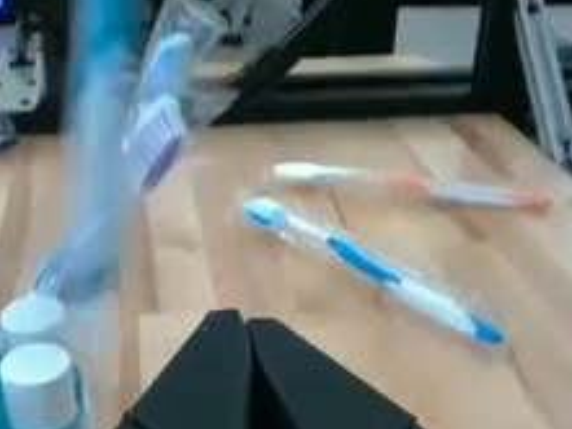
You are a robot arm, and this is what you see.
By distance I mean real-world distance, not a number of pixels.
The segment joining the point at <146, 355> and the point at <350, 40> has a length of 74.3cm.
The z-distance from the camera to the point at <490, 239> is 54.9cm.
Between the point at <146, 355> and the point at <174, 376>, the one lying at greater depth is the point at <146, 355>.
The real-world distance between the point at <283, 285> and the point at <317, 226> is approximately 5.4cm.
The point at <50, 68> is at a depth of 67.0cm.
